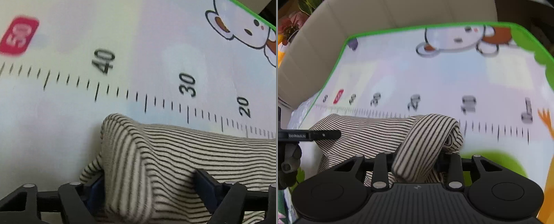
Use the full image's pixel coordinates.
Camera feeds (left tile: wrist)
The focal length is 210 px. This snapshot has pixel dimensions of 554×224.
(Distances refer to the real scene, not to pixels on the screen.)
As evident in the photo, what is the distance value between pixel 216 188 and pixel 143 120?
0.117 m

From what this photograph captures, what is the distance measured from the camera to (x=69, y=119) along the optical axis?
7.15 inches

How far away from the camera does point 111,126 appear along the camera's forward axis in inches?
5.68

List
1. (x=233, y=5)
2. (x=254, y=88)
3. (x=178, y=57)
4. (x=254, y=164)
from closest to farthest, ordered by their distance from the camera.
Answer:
(x=254, y=164)
(x=178, y=57)
(x=254, y=88)
(x=233, y=5)

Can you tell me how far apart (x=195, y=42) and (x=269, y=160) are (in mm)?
200

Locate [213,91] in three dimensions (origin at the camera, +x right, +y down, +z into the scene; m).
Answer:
(0.098, -0.028, 0.268)

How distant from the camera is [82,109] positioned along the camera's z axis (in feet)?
0.625

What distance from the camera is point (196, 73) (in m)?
0.270

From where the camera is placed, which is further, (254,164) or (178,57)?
(178,57)

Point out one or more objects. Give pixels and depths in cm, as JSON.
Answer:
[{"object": "cloth", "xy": [208, 152], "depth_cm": 14.8}]

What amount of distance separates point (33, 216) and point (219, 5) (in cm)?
43.8

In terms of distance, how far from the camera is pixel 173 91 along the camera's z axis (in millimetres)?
240

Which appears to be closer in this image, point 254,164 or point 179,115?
point 254,164

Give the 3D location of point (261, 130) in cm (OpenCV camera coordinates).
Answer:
(17.8, 2.4, 27.6)

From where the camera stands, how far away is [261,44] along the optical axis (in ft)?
1.291

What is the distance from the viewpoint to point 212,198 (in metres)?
0.102

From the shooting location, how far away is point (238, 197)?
0.270 ft

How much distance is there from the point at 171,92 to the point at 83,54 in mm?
105
